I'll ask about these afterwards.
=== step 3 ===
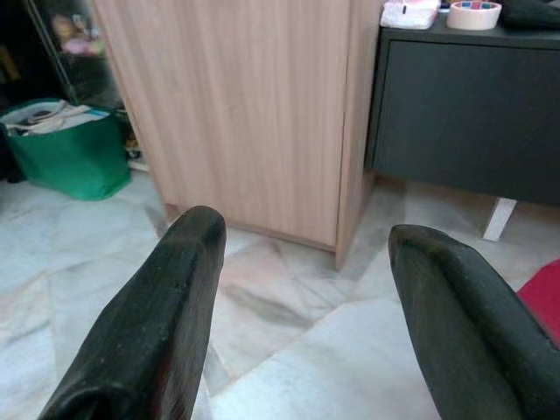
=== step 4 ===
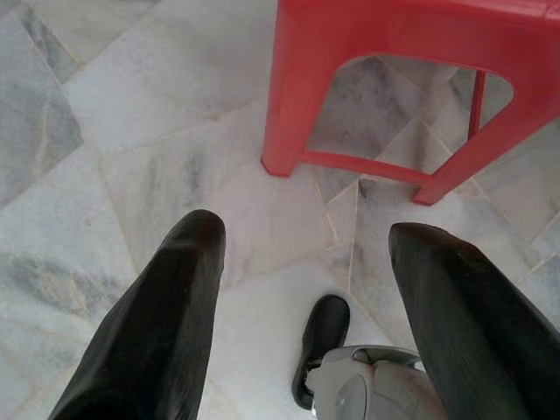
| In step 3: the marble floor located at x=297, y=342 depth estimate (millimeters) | 794 |
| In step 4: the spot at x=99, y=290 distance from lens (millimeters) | 642 |
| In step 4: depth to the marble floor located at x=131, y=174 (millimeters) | 667 |
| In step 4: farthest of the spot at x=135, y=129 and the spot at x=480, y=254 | spot at x=135, y=129 |
